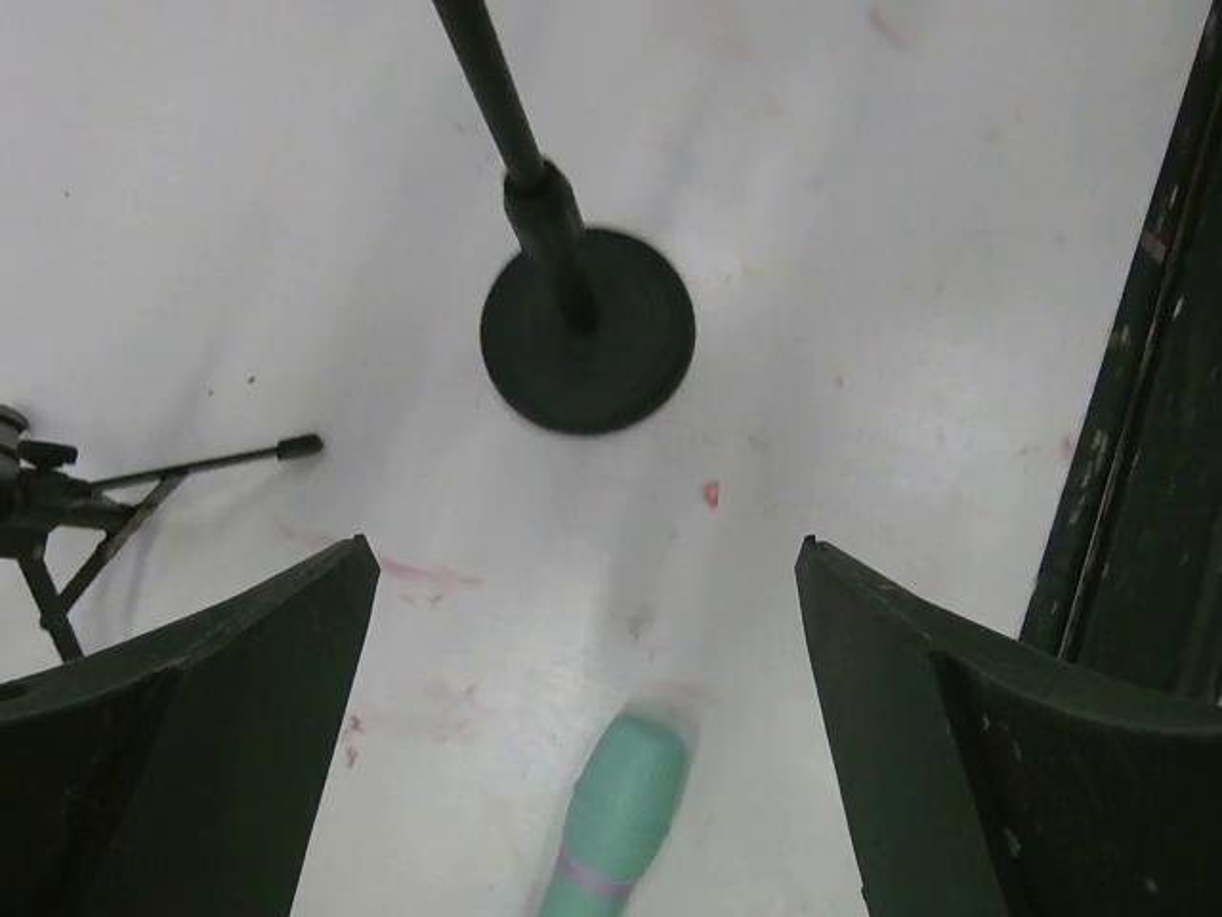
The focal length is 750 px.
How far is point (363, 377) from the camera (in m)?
0.39
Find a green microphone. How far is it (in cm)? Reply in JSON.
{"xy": [625, 793], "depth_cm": 31.5}
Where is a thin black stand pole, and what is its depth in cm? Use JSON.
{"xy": [587, 329], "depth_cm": 37.7}
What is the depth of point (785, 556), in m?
0.36
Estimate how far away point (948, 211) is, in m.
0.39
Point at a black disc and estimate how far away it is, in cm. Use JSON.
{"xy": [569, 381], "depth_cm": 37.6}
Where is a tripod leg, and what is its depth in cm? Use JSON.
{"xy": [52, 616], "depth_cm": 33.8}
